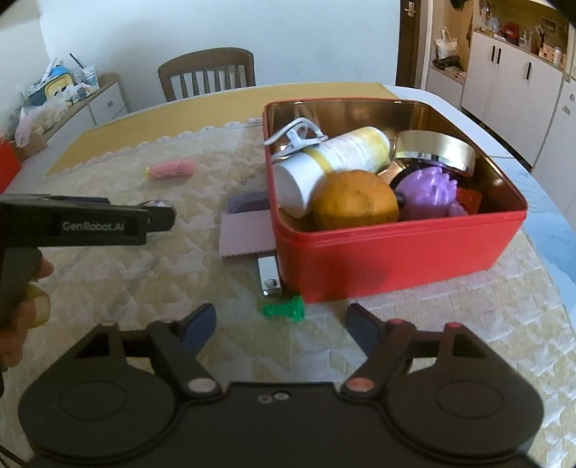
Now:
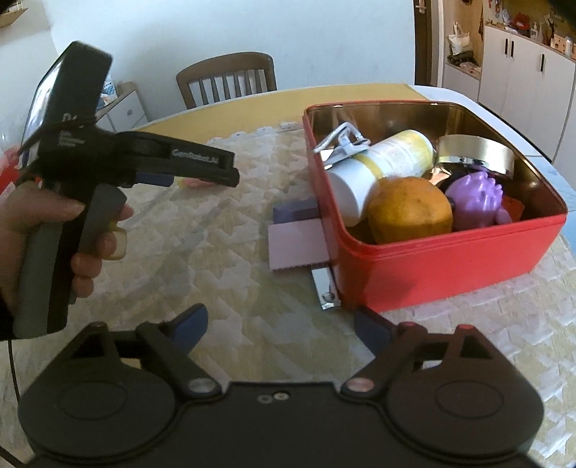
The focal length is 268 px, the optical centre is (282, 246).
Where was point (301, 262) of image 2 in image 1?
[249, 250]
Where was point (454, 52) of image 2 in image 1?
[440, 56]
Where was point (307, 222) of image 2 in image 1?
[258, 212]
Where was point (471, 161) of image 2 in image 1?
[429, 157]
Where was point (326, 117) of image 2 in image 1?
[288, 113]
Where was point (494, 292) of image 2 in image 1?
[445, 286]
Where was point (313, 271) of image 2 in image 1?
[260, 259]
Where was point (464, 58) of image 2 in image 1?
[450, 62]
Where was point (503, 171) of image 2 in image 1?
[462, 168]
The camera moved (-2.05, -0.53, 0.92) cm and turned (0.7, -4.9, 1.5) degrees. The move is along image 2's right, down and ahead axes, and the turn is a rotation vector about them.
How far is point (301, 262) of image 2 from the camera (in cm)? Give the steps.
Match in image 1: (249, 250)
Lens distortion: small
Corrected for the turn = (249, 250) rotated by (-0.7, 4.9, -1.5) degrees = (272, 254)
Disparity in x = 272 - 301 = -29 px
Pixels from centre = 272 - 282 = -10 px
Depth = (focal length × move right - pixels from centre × move ahead) / disparity = (268 × (-2.05) - (-10) × 0.92) / (-29) = (-549.4 - (-9.2)) / (-29) = -540.2 / (-29) = 18.6 cm
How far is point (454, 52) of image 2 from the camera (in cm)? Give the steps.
Match in image 1: (440, 56)
Lens distortion: too large to triangulate
Depth ≈ 178.2 cm
